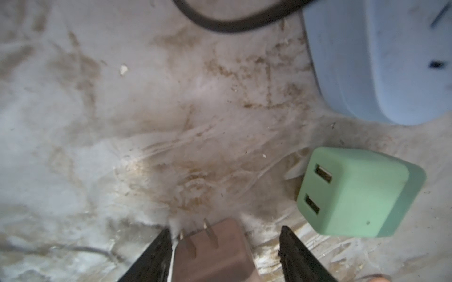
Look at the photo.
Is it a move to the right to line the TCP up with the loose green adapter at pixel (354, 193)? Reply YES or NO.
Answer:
YES
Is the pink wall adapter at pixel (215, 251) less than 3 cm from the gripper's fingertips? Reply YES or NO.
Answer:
YES
